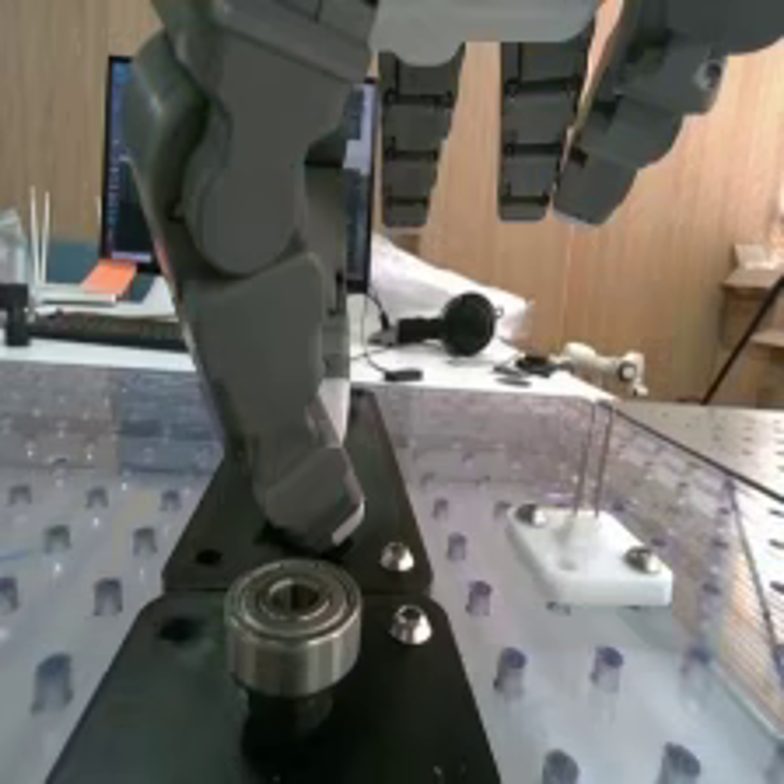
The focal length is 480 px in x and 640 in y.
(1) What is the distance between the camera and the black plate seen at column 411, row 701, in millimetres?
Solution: ~88 mm
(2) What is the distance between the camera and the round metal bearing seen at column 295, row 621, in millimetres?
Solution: ~79 mm
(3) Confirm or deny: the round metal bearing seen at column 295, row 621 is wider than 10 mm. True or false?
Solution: true
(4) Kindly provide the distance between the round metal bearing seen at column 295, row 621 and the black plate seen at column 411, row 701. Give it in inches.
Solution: ~1.0 in
